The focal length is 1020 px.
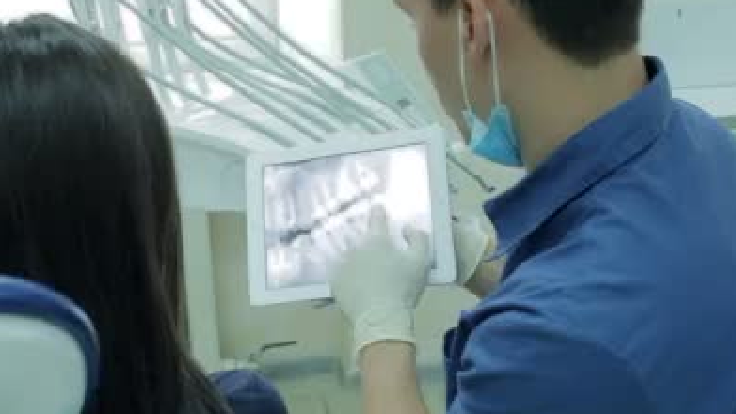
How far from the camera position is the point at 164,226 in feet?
2.99

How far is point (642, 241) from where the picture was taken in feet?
2.68

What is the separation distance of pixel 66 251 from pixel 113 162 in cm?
8

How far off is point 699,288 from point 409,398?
329 mm

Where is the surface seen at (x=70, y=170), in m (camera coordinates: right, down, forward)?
(-0.24, -0.03, 0.82)

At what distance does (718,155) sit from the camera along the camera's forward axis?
3.09 feet

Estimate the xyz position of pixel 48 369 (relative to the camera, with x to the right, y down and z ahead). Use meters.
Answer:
(-0.15, 0.08, 0.48)

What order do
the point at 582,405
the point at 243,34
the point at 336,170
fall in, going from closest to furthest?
the point at 582,405
the point at 336,170
the point at 243,34

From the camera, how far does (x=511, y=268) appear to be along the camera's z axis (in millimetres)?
1016

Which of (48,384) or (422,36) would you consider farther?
(422,36)

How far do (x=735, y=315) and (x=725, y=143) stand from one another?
0.74 feet

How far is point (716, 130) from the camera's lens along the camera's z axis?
995 millimetres

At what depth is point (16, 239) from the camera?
83 centimetres

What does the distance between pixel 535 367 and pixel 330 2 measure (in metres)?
1.76

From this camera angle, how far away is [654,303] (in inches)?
30.8

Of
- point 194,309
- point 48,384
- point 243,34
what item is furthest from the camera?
point 194,309

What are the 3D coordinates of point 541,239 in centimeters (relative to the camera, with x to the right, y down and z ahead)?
(16, 3, 95)

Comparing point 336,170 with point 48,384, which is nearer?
point 48,384

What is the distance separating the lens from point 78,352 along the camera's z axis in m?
0.49

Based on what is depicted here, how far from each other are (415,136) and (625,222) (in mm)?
388

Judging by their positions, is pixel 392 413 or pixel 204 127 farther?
pixel 204 127

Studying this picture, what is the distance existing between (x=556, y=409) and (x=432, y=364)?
186 cm

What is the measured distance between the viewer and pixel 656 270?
31.5 inches
